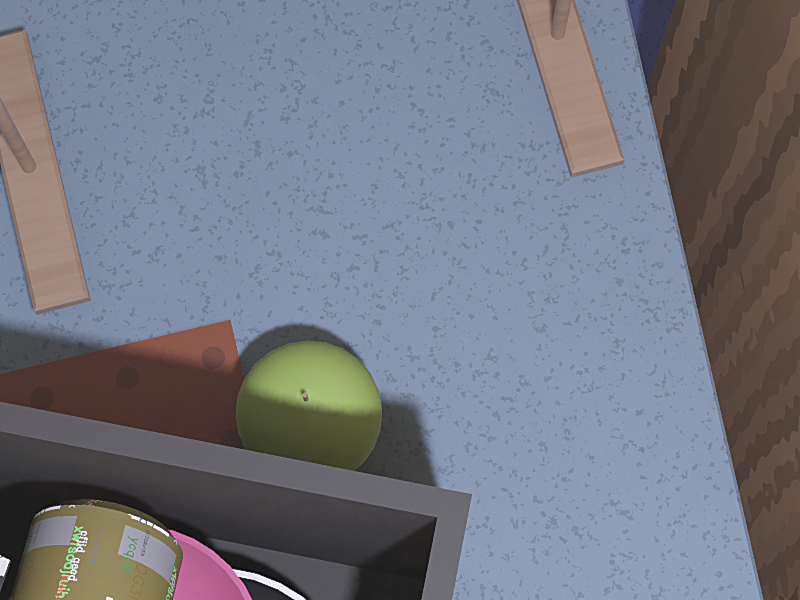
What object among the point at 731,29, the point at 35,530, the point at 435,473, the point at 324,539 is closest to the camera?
the point at 35,530

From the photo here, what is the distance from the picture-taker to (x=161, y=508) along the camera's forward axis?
0.989 metres

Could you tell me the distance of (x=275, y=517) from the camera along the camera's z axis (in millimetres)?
941

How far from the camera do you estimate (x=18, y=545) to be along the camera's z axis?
1.061 metres

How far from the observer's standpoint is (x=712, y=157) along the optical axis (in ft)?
4.754

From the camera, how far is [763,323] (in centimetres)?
138.0

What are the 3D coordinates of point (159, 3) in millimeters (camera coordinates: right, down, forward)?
(-136, -167, 1145)

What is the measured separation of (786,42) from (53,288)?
44.8cm

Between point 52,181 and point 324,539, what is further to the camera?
point 52,181

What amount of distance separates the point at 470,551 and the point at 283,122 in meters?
0.259

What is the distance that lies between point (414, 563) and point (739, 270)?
19.96 inches

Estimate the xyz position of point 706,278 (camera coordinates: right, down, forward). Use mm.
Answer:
(233, -16, 1547)

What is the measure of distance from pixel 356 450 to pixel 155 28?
0.922ft

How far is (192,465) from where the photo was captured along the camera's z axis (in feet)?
2.796

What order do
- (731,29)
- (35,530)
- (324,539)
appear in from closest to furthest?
(35,530) → (324,539) → (731,29)

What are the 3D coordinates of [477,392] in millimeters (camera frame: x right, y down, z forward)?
(41, 50, 1087)

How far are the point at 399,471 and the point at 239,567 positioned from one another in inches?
3.86

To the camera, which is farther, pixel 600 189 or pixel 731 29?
pixel 731 29

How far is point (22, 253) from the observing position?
3.595ft

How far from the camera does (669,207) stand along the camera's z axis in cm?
111.4

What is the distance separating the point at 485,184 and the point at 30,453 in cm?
33.0

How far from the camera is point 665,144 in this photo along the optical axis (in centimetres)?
161.6
